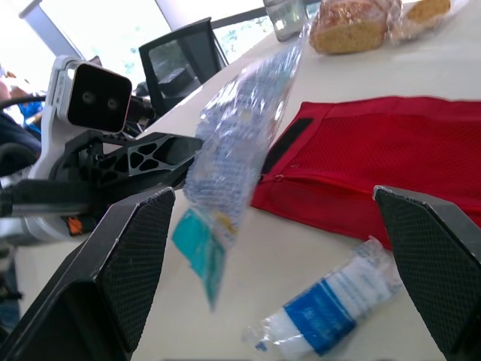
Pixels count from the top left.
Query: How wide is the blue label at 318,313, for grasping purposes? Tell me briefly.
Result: Looks like 3.1 cm.
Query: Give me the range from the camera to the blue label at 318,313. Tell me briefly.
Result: Close to 18.7 cm.
